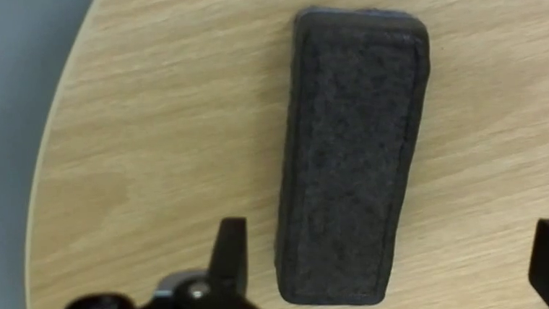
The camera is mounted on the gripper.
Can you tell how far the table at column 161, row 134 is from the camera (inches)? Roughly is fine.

9in, roughly.

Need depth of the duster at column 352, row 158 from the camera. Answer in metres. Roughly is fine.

The depth is 0.21m.

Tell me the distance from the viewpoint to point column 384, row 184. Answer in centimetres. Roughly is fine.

Depth: 22cm.

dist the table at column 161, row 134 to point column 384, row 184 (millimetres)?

Somewhere around 97mm.

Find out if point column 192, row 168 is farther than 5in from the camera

Yes.

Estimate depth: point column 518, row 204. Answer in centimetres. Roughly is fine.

Roughly 25cm.

